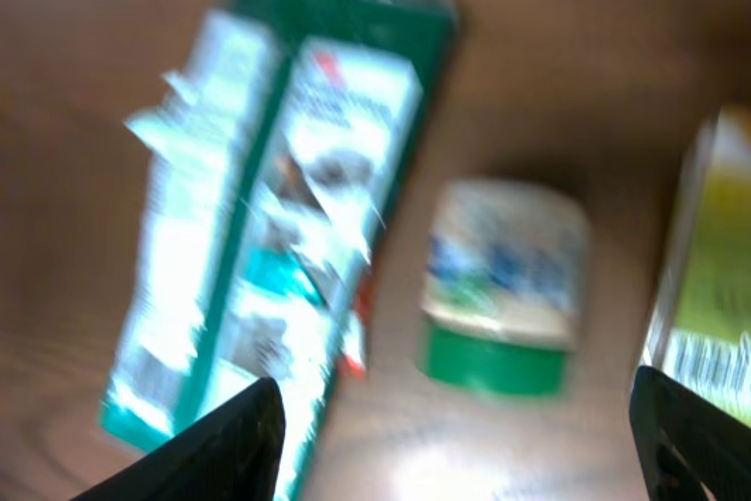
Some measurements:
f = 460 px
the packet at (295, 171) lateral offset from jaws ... Left by 7.8 centimetres
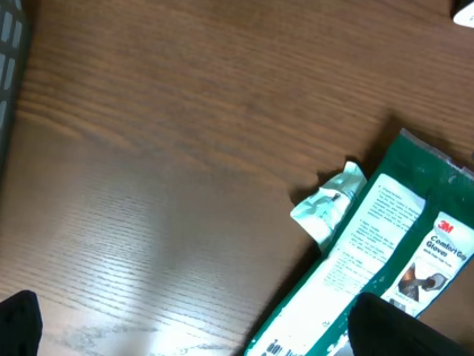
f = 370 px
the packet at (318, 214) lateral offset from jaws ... Right by 12.5 centimetres
